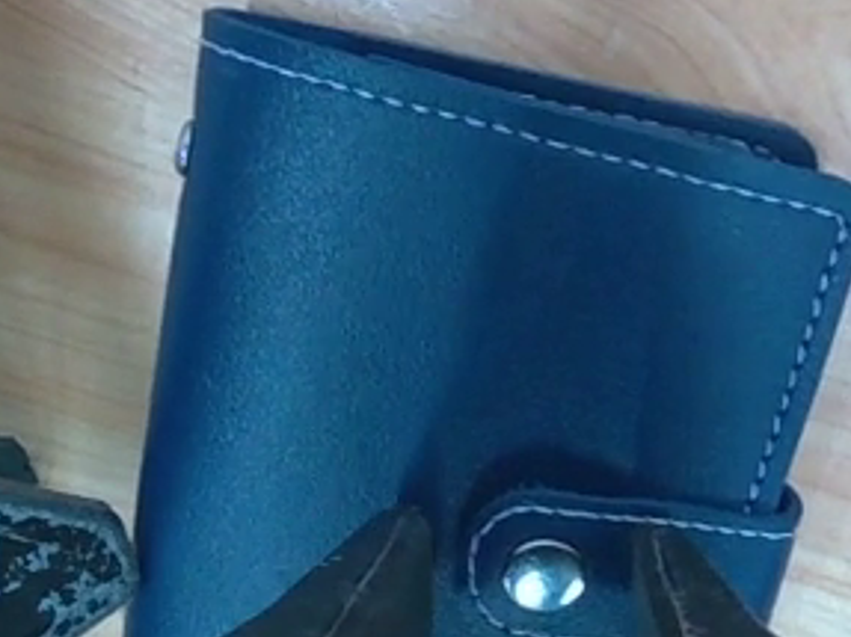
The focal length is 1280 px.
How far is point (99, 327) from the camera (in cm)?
16.5
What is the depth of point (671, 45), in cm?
15.1
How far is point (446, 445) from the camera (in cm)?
14.9
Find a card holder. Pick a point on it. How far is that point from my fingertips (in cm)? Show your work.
Where the fingertips would meet: at (526, 547), depth ≈ 14.9 cm
Card holder: at (514, 265), depth ≈ 14.3 cm
Ahead = object depth - fingertip depth = 14.3 - 14.9 = -0.6 cm
Right of the fingertips ≈ -0.1 cm
Down from the fingertips ≈ -3.2 cm
Distance = √(ahead² + right² + down²) = √((-0.6)² + (-0.1)² + (-3.2)²) = 3.3 cm
